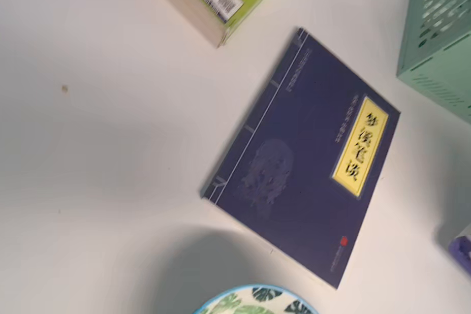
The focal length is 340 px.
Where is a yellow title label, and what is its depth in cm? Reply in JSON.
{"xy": [355, 159], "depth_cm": 31.3}
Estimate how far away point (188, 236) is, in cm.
25.5
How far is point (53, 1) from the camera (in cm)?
25.8
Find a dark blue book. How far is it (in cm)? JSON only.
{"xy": [294, 179], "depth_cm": 28.9}
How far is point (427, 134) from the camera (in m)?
0.36
